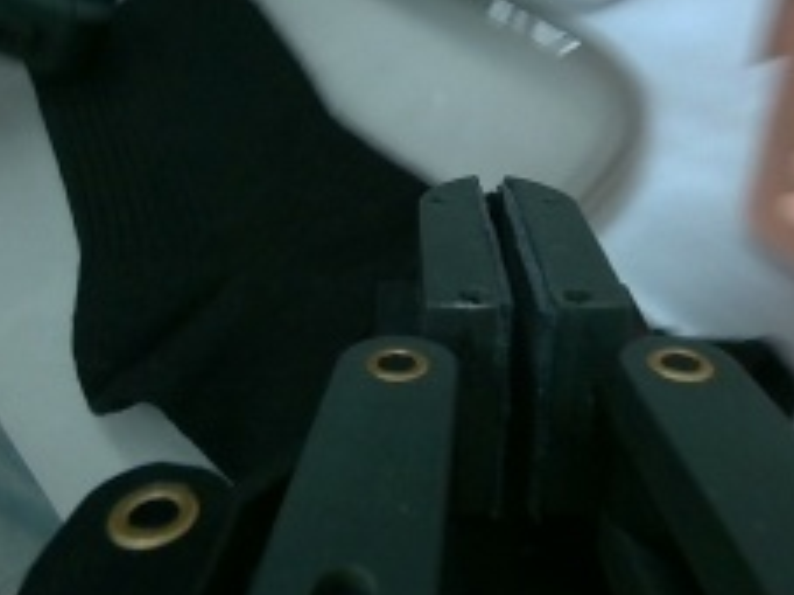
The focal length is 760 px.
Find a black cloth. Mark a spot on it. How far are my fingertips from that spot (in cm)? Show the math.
Where the fingertips would meet: at (484, 251), depth ≈ 11.2 cm
Black cloth: at (243, 211), depth ≈ 18.7 cm
Ahead = object depth - fingertip depth = 18.7 - 11.2 = 7.5 cm
Right of the fingertips ≈ -5.3 cm
Down from the fingertips ≈ -0.4 cm
Distance = √(ahead² + right² + down²) = √(7.5² + (-5.3)² + (-0.4)²) = 9.2 cm
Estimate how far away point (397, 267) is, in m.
0.177
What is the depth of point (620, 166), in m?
0.189
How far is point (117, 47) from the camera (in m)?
0.232
